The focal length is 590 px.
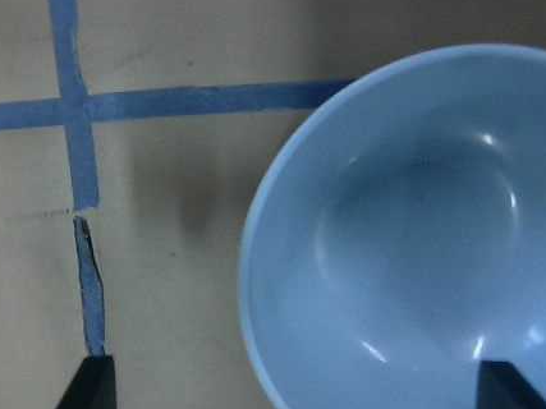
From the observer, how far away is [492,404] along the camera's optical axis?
0.419ft

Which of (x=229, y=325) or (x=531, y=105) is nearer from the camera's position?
(x=531, y=105)

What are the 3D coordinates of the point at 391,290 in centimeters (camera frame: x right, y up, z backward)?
(4.3, -3.1, -21.9)

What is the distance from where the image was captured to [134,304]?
226 mm

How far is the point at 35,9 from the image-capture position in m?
0.199

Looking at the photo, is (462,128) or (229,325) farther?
(229,325)

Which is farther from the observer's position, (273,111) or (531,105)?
(273,111)

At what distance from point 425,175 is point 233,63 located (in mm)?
78

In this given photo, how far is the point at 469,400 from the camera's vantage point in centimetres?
12.9

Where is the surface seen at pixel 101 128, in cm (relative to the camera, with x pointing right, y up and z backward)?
(-6.2, 2.7, -21.0)

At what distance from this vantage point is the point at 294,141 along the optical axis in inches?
6.86

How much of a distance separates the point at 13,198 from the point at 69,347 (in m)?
0.062

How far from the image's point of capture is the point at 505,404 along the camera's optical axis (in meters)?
0.125

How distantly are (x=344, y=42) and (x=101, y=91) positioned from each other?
8.8 cm

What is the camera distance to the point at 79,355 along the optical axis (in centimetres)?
23.0

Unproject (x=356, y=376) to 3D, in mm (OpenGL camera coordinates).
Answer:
(28, -58, -206)

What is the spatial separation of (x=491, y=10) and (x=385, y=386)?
0.134m

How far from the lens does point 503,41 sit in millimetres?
210

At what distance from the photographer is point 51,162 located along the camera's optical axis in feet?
0.695

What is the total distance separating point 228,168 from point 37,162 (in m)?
0.070

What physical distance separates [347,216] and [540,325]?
7.4cm
